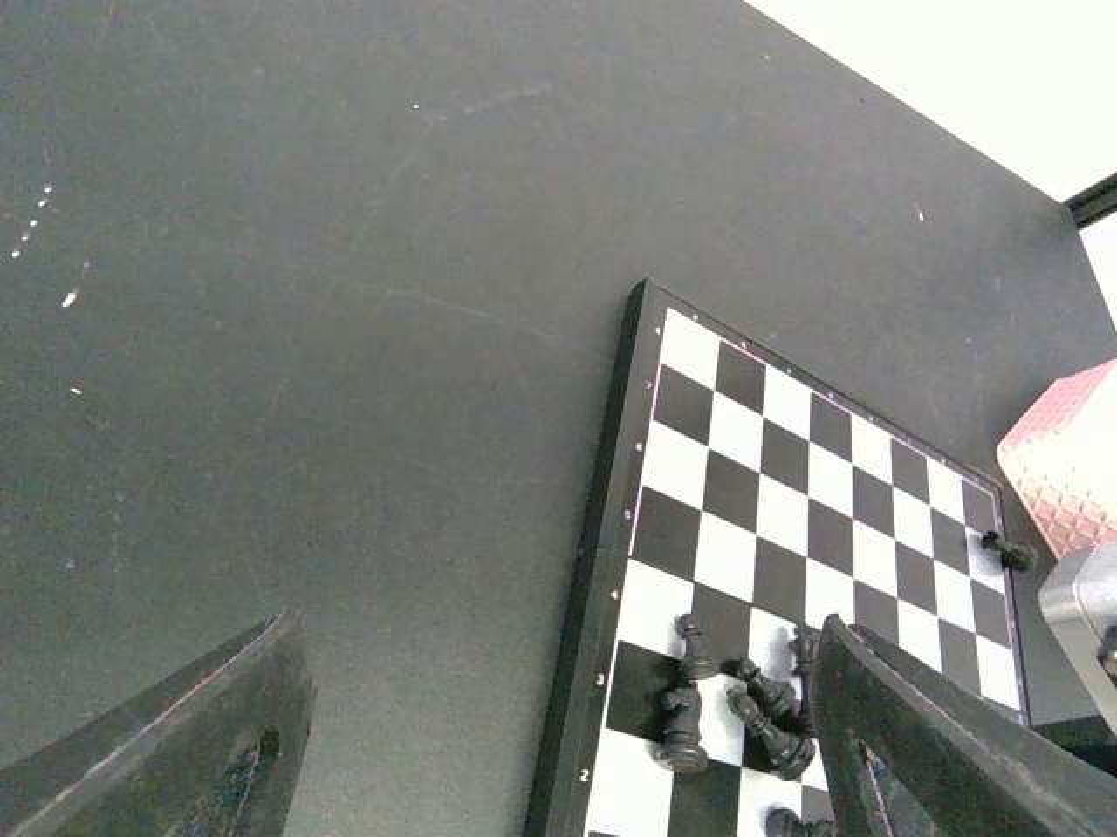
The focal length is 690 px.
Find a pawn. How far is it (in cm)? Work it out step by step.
Pixel: (789, 750)
Opposite edges: (728, 691), (805, 769)
Apparent span = sqrt((805 - 728)**2 + (769 - 691)**2) = 110 px
Physical span ~ 4.3 cm
Distance = focal length * physical span / apparent span = 690 * 4.3 / 110 = 27.0 cm
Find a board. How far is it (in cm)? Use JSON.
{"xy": [758, 504], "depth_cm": 31.4}
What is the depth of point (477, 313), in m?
0.294
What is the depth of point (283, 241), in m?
0.261
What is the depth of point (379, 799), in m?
0.210
